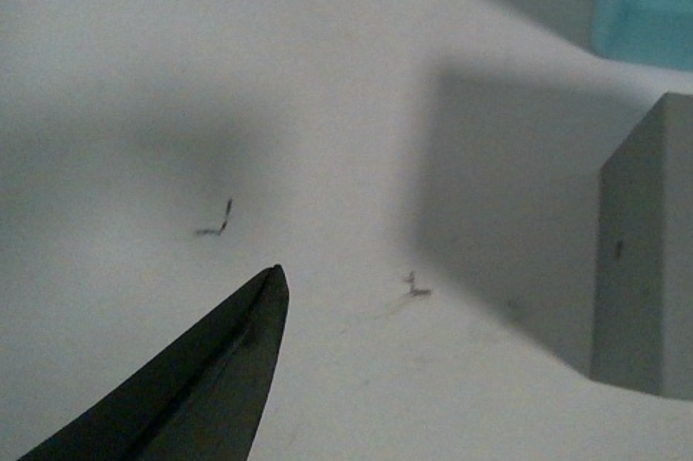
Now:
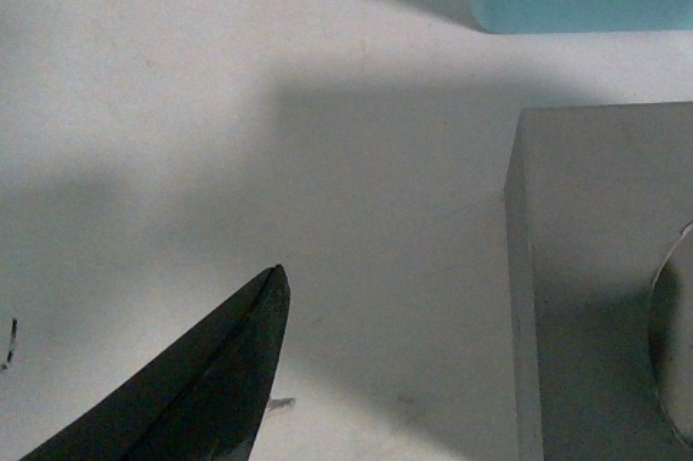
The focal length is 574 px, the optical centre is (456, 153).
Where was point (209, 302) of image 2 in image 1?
[375, 213]
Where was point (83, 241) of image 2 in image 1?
[286, 154]
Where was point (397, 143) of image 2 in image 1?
[526, 124]
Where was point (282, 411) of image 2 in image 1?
[421, 298]
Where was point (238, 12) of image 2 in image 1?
[417, 10]
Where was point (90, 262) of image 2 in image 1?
[289, 170]
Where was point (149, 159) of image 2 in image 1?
[341, 104]
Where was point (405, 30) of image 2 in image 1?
[540, 45]
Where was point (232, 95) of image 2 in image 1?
[407, 69]
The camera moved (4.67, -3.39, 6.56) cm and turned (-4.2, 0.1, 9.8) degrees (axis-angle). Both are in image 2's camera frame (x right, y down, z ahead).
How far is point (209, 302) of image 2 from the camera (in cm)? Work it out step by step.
In image 1: (375, 213)
Lens distortion: small
Without the rotation = (375, 213) rotated by (4.2, -0.1, -9.8) degrees = (382, 184)
Parallax in x = 382 - 209 = 173 px
Pixels from centre = 382 - 456 = -74 px
Depth = (focal length * move right - pixels from centre * move ahead) / parallax = (574 * 4.67 - (-74) * 6.56) / 173 = (2680.58 - (-485.44)) / 173 = 3166.02 / 173 = 18.3 cm
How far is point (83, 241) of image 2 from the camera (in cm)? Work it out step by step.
In image 1: (286, 154)
Lens distortion: small
Without the rotation = (286, 154) rotated by (4.2, -0.1, -9.8) degrees = (284, 141)
Parallax in x = 284 - 83 = 201 px
Pixels from centre = 284 - 456 = -172 px
Depth = (focal length * move right - pixels from centre * move ahead) / parallax = (574 * 4.67 - (-172) * 6.56) / 201 = (2680.58 - (-1128.32)) / 201 = 3808.9 / 201 = 18.9 cm
